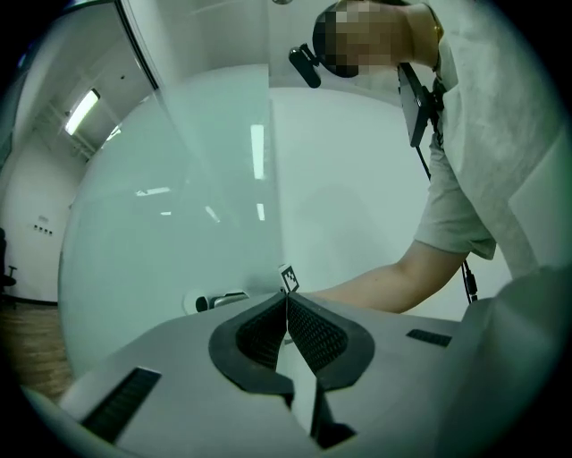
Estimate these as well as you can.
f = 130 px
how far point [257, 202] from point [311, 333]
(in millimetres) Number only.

437

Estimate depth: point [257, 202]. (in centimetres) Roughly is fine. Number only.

46

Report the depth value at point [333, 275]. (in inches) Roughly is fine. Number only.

16

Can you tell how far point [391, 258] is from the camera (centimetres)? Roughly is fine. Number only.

39

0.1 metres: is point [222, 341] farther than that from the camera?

No.

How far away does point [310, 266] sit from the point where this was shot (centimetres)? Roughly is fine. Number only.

41

